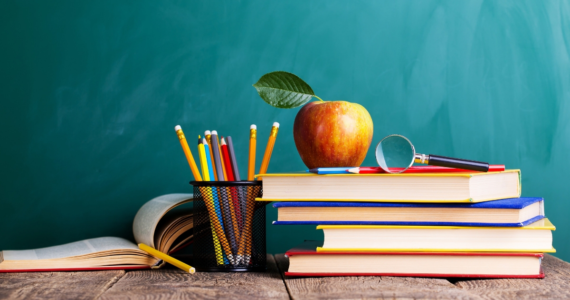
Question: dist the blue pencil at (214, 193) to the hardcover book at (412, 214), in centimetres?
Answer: They're about 20.6 centimetres apart.

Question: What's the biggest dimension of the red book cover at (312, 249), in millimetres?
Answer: It's 255 millimetres long.

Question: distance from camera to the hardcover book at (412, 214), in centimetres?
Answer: Maybe 54.5 centimetres.

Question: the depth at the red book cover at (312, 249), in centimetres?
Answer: Depth: 56.1 centimetres.

